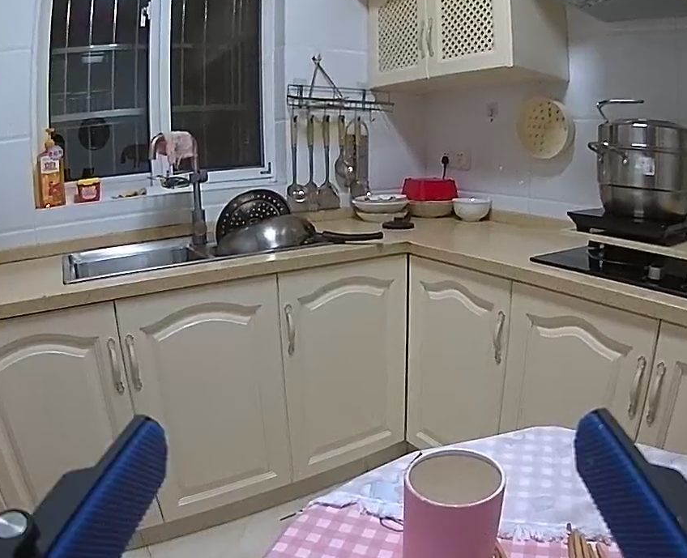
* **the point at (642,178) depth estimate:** 3.4 feet
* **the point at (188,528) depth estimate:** 4.3 feet
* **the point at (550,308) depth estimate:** 3.6 feet
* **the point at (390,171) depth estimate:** 7.0 feet
